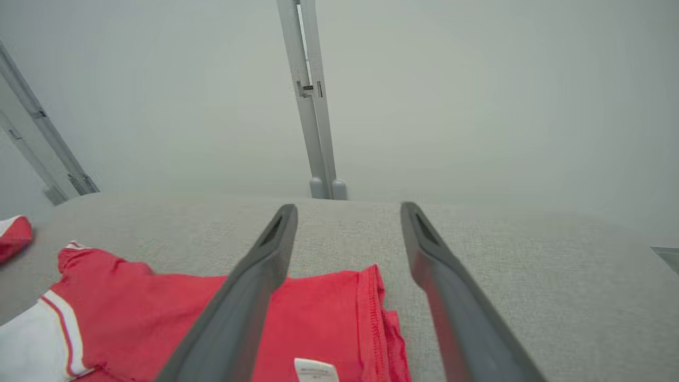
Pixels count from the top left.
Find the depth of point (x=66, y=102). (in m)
0.807 m.

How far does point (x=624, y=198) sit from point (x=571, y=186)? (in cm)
13.1 cm.

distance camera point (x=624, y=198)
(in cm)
59.8 cm.

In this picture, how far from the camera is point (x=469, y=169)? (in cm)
64.5 cm.

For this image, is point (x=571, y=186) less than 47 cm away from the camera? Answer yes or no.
No.

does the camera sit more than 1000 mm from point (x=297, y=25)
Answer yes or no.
No.

